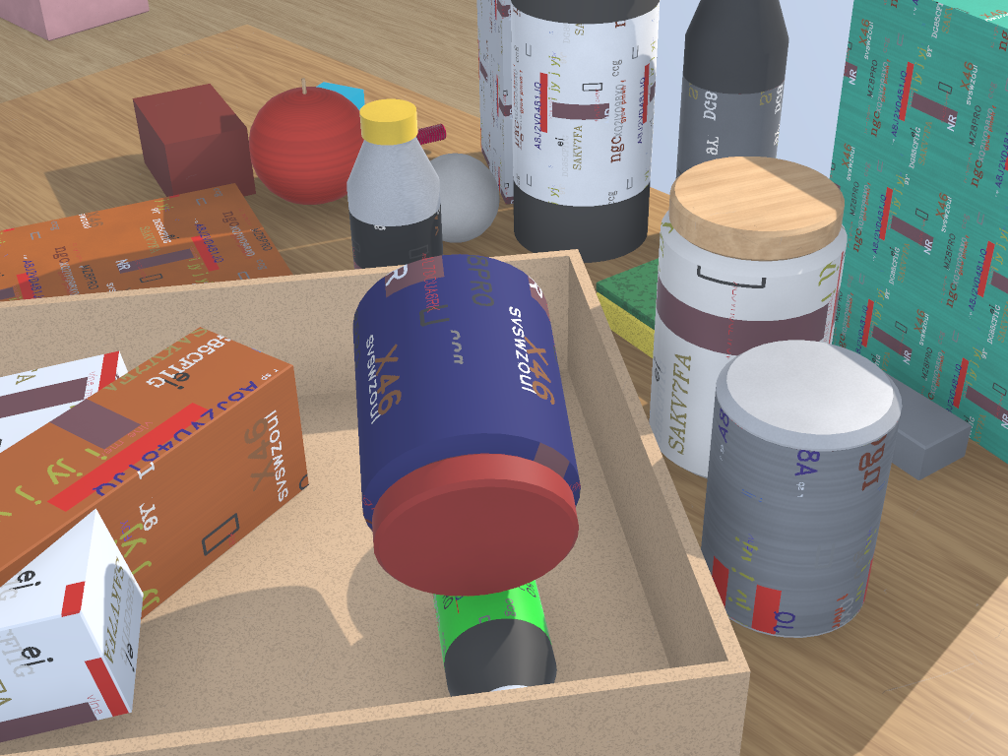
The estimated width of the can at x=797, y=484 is 2.8in.
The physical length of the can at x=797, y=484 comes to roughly 5.0in.
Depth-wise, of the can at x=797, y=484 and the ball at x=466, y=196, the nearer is the can.
